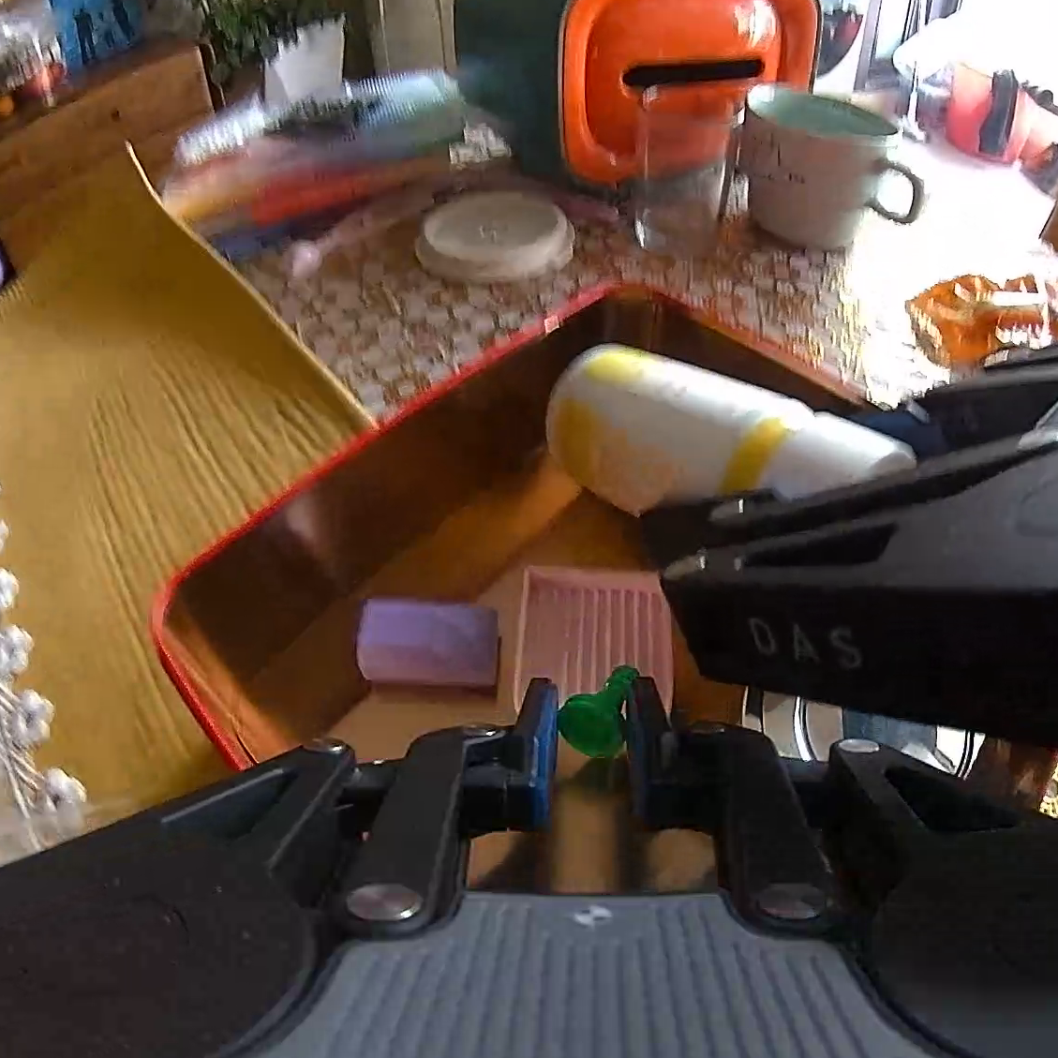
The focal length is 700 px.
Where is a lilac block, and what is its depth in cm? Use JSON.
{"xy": [407, 641], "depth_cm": 18.4}
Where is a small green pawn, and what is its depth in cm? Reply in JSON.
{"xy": [588, 722], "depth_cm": 14.3}
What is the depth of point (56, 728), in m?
0.180
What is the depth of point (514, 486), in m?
0.236
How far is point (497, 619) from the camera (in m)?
0.193
